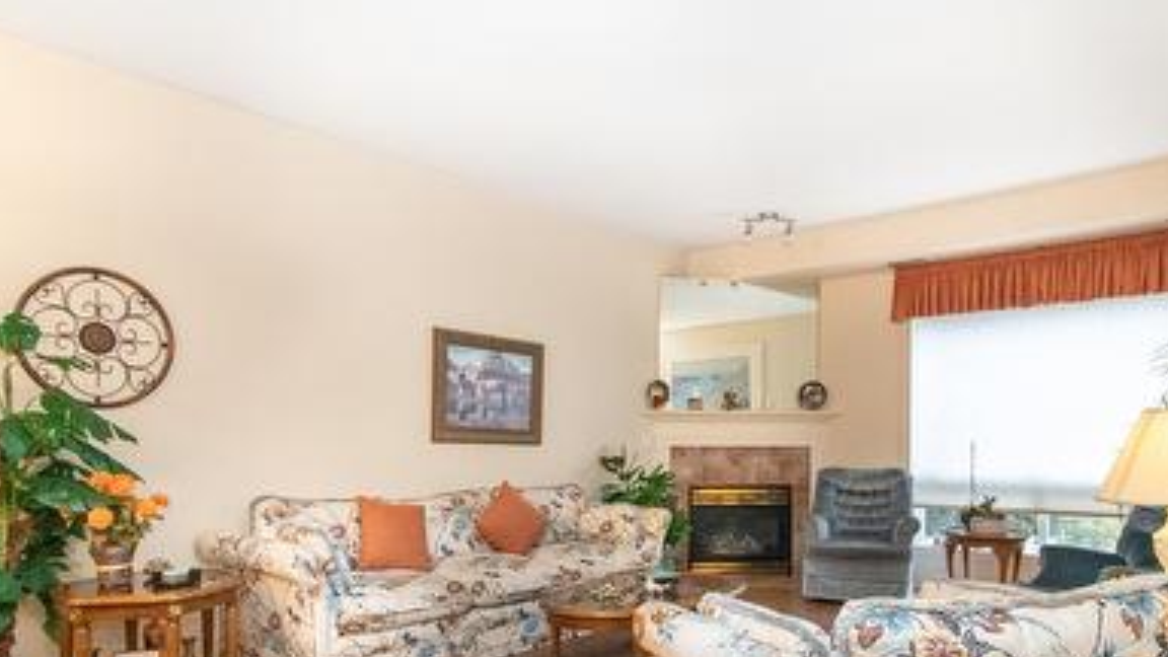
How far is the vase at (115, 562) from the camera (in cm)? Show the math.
Edges: (112, 539), (112, 592)
Actual size ≈ 20.8 cm
Apparent size = 592 − 539 = 53 px
Focal length ≈ 750 px
Distance = focal length × actual size ÷ apparent size = 750 × 20.8 ÷ 53 = 294.3 cm
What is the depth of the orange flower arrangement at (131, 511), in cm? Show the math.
Edges: (87, 508), (167, 508)
Actual size ≈ 31.4 cm
Apparent size = 167 − 87 = 80 px
Distance = focal length × actual size ÷ apparent size = 750 × 31.4 ÷ 80 = 294.4 cm
